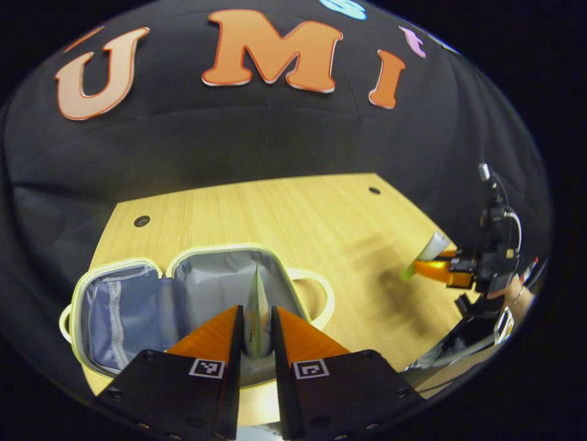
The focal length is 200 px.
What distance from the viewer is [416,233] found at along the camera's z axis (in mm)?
622

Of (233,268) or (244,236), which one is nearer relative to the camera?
(233,268)

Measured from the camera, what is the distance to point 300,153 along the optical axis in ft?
2.14

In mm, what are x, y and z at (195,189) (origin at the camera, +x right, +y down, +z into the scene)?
(-365, -136, 661)

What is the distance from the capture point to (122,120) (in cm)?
29.9

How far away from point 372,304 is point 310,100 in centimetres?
64.1

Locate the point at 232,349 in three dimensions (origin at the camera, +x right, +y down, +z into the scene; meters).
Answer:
(-0.027, 0.074, 0.075)

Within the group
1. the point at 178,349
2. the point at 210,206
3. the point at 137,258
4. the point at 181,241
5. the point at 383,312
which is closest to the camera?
the point at 178,349

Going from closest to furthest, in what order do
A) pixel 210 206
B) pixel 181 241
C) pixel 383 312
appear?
1. pixel 383 312
2. pixel 181 241
3. pixel 210 206

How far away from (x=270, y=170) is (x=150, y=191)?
0.44m

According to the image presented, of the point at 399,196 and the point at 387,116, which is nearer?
the point at 387,116

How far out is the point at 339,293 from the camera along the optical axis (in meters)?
0.41

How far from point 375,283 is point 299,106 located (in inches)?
23.17

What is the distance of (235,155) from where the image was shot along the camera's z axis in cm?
56.9

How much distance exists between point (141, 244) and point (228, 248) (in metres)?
0.29

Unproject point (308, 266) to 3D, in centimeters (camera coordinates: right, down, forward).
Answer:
(3.9, 12.5, 45.8)

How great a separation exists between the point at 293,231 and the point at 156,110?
54.1 cm

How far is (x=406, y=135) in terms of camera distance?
29.50 inches

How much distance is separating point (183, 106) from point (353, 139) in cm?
59.6

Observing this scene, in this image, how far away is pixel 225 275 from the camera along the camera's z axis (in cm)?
38.9

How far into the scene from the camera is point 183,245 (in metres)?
0.45

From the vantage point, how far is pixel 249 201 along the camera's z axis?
637mm

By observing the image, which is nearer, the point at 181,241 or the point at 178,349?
the point at 178,349
